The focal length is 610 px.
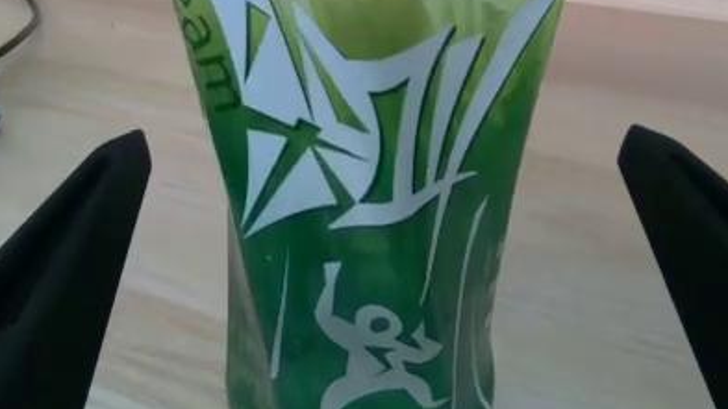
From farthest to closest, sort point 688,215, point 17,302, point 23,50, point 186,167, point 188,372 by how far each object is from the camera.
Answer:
1. point 23,50
2. point 186,167
3. point 188,372
4. point 688,215
5. point 17,302

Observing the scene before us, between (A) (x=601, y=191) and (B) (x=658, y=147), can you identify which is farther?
(A) (x=601, y=191)

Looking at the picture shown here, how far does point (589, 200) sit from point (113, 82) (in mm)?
274

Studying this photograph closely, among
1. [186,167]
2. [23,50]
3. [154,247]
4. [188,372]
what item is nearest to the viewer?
[188,372]

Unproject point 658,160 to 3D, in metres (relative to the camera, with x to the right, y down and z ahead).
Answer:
(0.054, -0.008, 0.113)

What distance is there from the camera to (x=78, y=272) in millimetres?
88

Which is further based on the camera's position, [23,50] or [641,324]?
[23,50]

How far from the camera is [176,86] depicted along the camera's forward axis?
35.3cm

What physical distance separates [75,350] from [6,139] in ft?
0.880

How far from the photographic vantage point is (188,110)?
1.092 feet

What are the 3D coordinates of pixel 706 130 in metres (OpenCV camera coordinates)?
(0.181, -0.039, 0.321)

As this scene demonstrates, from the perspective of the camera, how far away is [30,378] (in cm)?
7.4

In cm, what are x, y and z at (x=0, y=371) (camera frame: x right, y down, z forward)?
(-4.2, 1.9, 6.9)

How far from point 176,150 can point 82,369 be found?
22.4cm

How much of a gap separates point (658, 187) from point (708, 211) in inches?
0.53

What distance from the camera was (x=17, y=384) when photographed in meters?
0.071

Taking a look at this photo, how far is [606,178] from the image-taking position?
0.289 metres

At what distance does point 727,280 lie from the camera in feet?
0.305

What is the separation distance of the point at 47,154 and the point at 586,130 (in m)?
0.277

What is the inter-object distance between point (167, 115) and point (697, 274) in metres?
0.284

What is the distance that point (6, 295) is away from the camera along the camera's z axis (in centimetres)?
8.1

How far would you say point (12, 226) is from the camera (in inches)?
10.01

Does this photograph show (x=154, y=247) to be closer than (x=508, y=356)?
No
